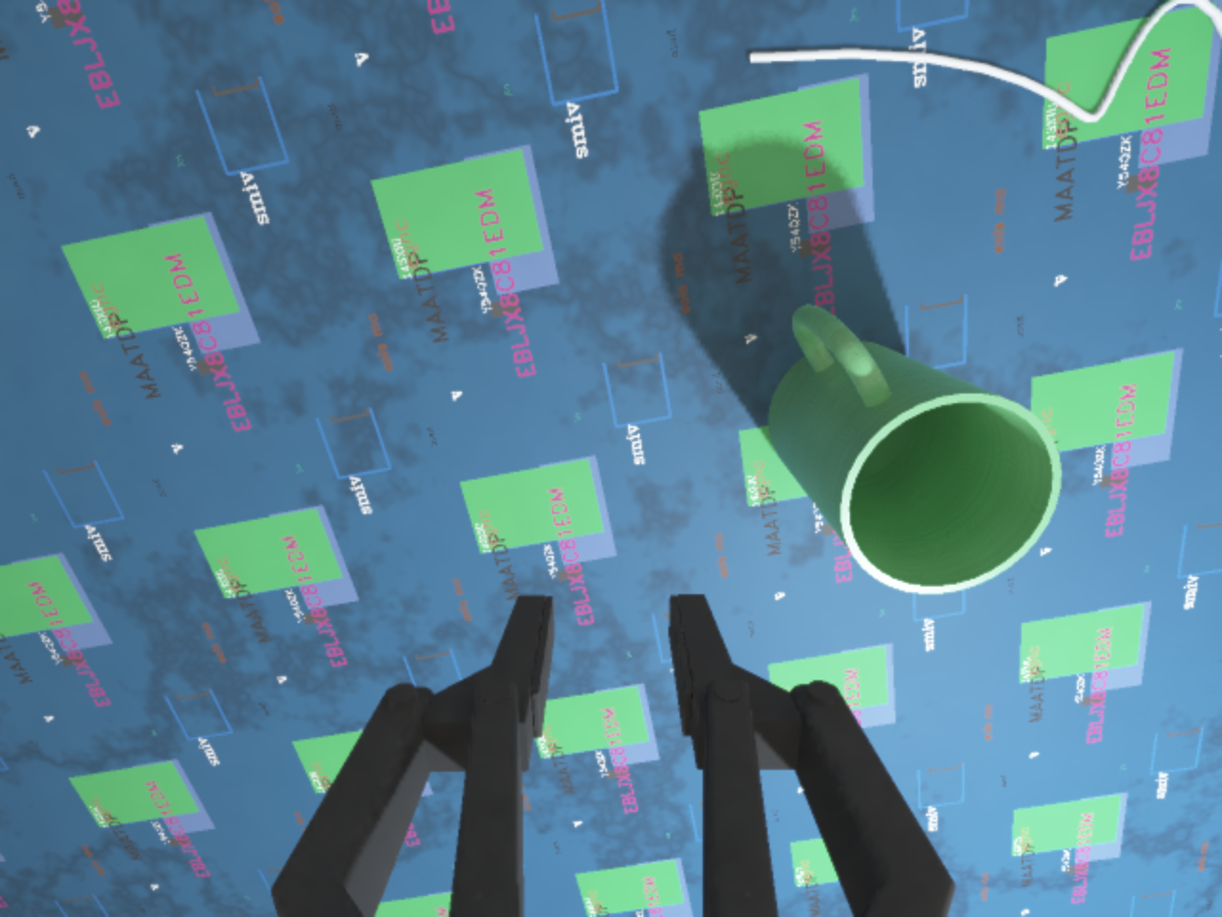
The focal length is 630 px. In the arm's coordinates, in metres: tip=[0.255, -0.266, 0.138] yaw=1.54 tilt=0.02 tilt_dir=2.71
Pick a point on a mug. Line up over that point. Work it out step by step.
Mug: at (925, 474)
Spot straight below the gripper: (606, 386)
Offset right in the image ≈ 0.155 m
Offset up in the image ≈ -0.037 m
Image right, in the arm's axes = (cos(yaw), sin(yaw)) = (cos(1.54), sin(1.54)) = (0.031, 1.000)
Image up, in the arm's axes = (-sin(yaw), cos(yaw)) = (-1.000, 0.031)
Move = offset right · image right + offset up · image up = 0.155 · (0.031, 1.000) + (-0.037) · (-1.000, 0.031) = (0.042, 0.154) m
Target = tip + move = (0.255, -0.266) + (0.042, 0.154) = (0.297, -0.112) m
Length of the move = √(0.042² + 0.154²) = 0.160 m
Already lined up (within 0.02 m)? 0.160 ≥ 0.02, so no
